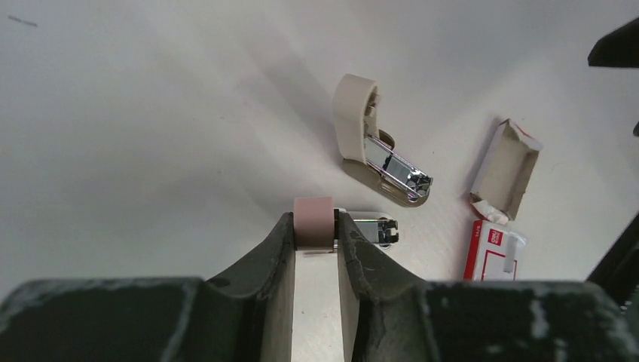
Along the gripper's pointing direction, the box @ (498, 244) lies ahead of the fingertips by 1.1 in.
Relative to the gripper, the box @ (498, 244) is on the right.
